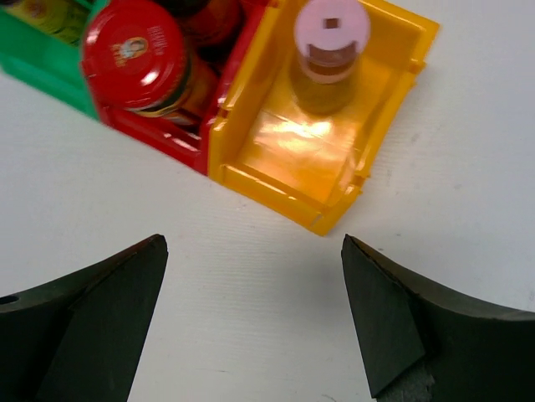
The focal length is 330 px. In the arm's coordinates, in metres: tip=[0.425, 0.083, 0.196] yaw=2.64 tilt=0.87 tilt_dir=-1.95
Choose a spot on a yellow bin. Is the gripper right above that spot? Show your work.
Yellow bin: pixel (283, 197)
Where the gripper would land: (285, 219)
Offset right in the image: about 0.000 m
Offset up in the image: about 0.021 m
Image right, in the arm's axes = (cos(yaw), sin(yaw)) = (cos(2.64), sin(2.64)) = (-0.877, 0.481)
Image up, in the arm's axes = (-sin(yaw), cos(yaw)) = (-0.481, -0.877)
Move = offset right * image right + offset up * image up = 0.000 * (-0.877, 0.481) + 0.021 * (-0.481, -0.877) = (-0.010, -0.018) m
New position = tip + move = (0.425, 0.083) + (-0.010, -0.018) = (0.415, 0.065) m
Length of the move = sqrt((-0.010)^2 + (-0.018)^2) = 0.021 m
Lined up (within 0.02 m)? 0.021 >= 0.02, so no
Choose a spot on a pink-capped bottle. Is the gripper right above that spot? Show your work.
Pink-capped bottle: pixel (331, 33)
Where the gripper would land: (285, 219)
Offset right in the image: about 0.036 m
Offset up in the image: about 0.125 m
Image right, in the arm's axes = (cos(yaw), sin(yaw)) = (cos(2.64), sin(2.64)) = (-0.877, 0.481)
Image up, in the arm's axes = (-sin(yaw), cos(yaw)) = (-0.481, -0.877)
Move = offset right * image right + offset up * image up = 0.036 * (-0.877, 0.481) + 0.125 * (-0.481, -0.877) = (-0.092, -0.092) m
New position = tip + move = (0.425, 0.083) + (-0.092, -0.092) = (0.333, -0.009) m
Length of the move = sqrt((-0.092)^2 + (-0.092)^2) = 0.130 m
Lined up (within 0.02 m)? 0.130 >= 0.02, so no
